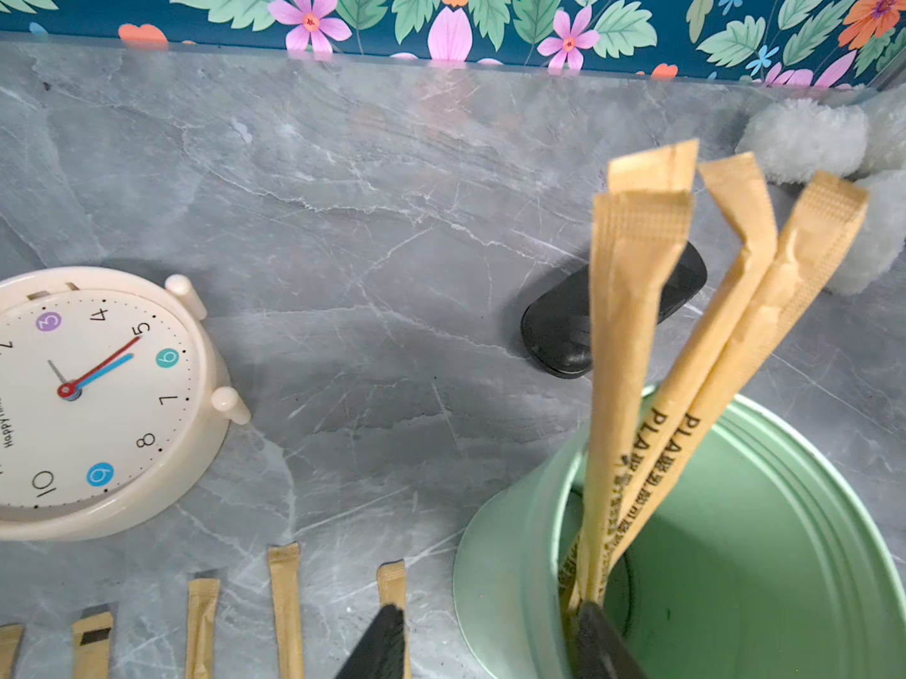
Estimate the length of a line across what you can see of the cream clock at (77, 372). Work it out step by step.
True size ≈ 12.8 cm
Endpoints: (77, 267), (77, 539)
Size in pixels = 539 - 267 = 272 px
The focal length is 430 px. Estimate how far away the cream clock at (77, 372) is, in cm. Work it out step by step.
Depth = focal length × true size / size in pixels = 430 × 12.8 / 272 = 20.2 cm
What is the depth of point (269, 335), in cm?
26.3
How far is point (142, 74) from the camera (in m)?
0.32
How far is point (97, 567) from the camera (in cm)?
20.4
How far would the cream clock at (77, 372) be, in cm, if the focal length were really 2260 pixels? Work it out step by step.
Depth = focal length × true size / size in pixels = 2260 × 12.8 / 272 = 106.4 cm
